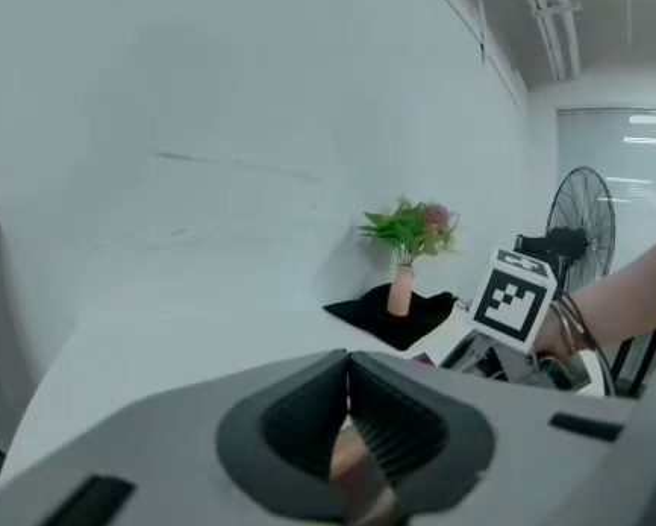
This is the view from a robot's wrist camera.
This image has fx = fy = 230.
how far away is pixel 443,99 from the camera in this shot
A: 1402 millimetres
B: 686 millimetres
B
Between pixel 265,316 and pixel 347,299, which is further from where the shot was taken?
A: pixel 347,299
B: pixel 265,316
A
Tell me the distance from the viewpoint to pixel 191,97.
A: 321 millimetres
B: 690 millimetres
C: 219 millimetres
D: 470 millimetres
A
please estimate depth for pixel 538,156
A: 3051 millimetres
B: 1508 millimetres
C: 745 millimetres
B
